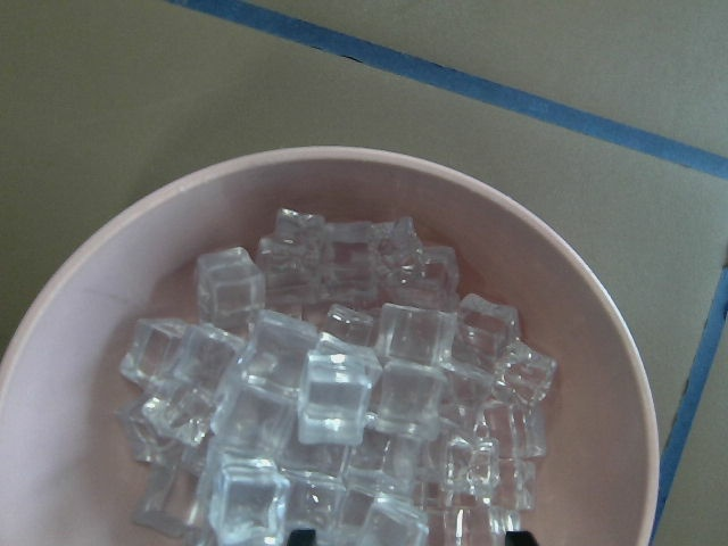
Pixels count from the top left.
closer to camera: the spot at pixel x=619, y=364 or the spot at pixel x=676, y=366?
The spot at pixel x=619, y=364.
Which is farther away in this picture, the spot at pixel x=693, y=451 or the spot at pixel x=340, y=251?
The spot at pixel x=693, y=451.
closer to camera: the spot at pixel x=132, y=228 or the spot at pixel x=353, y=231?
The spot at pixel x=132, y=228.
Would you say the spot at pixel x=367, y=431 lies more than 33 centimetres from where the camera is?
Nope.
